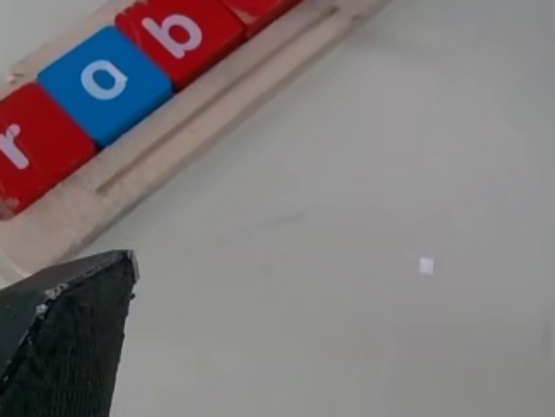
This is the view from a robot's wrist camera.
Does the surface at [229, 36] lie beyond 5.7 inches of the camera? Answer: yes
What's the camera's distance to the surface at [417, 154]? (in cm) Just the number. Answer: 21.5
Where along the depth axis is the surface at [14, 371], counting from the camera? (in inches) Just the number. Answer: 2.6
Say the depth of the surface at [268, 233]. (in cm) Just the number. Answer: 20.0
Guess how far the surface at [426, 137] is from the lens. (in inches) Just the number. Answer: 8.6
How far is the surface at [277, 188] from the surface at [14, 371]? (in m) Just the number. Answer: 0.145
